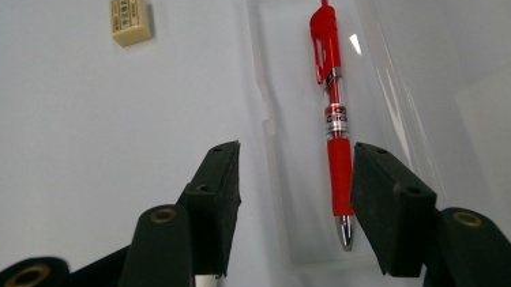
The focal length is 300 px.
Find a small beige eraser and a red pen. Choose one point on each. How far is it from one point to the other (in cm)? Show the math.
Small beige eraser: pixel (128, 18), depth: about 19.4 cm
Red pen: pixel (334, 116), depth: about 15.4 cm
Gap in the image plane: about 14.3 cm
Depth gap = 19.4 - 15.4 = 4.0 cm
Straight-line distance = sqrt(gap in the image plane^2 + depth gap^2) = sqrt(14.3^2 + 4.0^2) = 14.8 cm
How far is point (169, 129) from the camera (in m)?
0.178
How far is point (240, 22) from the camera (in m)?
0.197
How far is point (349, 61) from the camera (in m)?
0.177
